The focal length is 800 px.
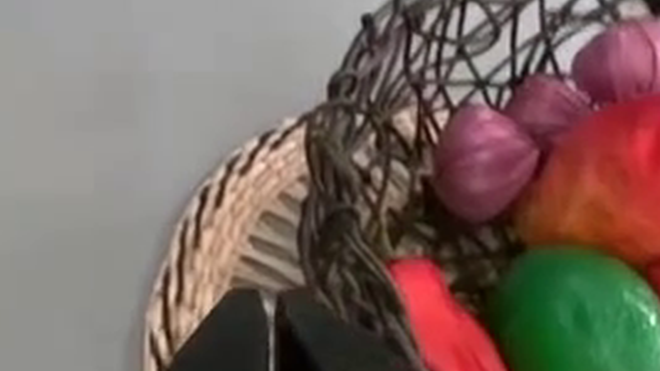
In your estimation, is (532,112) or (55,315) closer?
(55,315)

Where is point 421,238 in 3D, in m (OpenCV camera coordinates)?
(0.042, 0.025, 0.393)

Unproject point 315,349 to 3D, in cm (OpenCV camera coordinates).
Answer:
(-0.2, 1.7, 8.6)

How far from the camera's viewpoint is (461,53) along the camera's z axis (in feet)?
1.286

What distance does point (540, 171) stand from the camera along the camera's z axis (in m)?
0.373

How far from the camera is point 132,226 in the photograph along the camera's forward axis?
13.90 inches

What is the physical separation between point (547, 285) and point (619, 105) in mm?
77

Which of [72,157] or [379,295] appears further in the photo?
[72,157]

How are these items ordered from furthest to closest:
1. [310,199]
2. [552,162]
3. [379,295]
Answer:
[552,162] > [310,199] > [379,295]

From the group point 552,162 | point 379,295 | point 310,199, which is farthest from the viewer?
point 552,162

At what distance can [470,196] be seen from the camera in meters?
0.367

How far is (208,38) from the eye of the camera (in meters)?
0.448

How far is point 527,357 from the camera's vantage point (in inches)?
13.05

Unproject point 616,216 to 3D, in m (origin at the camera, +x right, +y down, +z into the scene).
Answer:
(0.110, 0.012, 0.335)

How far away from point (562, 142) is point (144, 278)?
0.612ft

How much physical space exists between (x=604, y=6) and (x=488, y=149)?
0.103 meters

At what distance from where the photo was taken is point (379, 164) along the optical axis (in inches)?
15.21

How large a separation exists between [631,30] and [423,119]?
9.6 centimetres

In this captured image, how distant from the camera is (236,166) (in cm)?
39.1

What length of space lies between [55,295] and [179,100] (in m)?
0.132

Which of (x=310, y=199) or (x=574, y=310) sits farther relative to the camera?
(x=574, y=310)

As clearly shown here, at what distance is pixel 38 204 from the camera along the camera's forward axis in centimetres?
34.1

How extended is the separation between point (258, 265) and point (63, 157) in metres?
0.104
